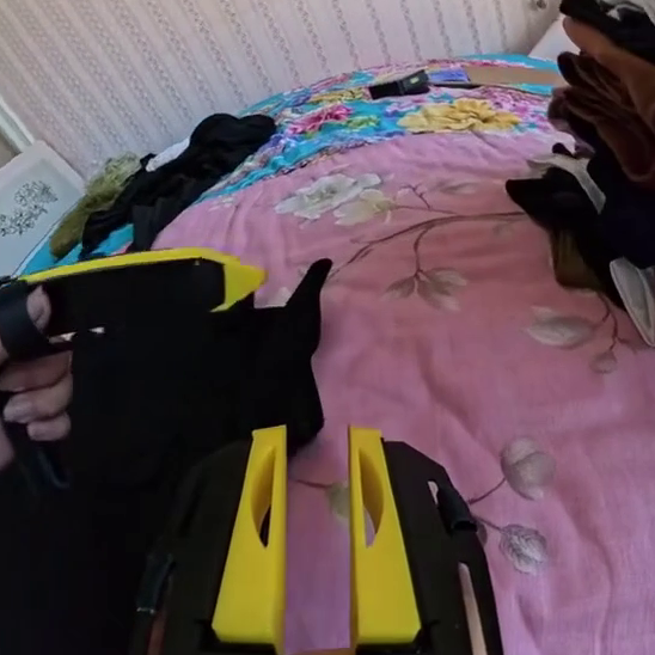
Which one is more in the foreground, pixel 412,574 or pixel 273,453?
Pixel 412,574

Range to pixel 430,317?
About 228 mm

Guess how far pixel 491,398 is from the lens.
About 173 mm

